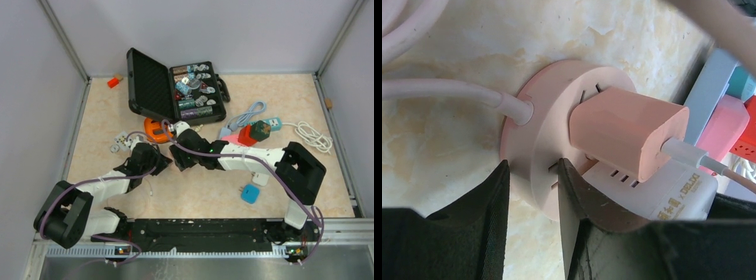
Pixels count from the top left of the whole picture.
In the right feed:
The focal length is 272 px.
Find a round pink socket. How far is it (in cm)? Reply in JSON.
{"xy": [547, 111], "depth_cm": 13.5}
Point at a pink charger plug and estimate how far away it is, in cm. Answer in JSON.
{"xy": [625, 130], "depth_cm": 12.1}
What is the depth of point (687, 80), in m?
0.300
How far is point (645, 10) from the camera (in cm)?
20.8
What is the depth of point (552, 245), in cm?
22.6
